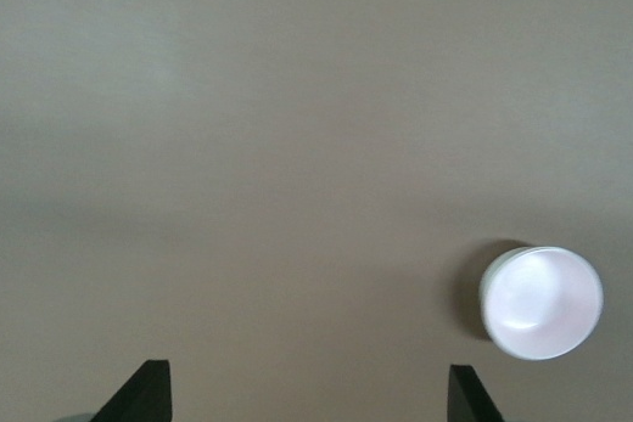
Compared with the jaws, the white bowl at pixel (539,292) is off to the right.
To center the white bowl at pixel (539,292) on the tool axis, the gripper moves 23 cm to the right and 5 cm down.
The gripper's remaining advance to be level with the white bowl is 34 cm.
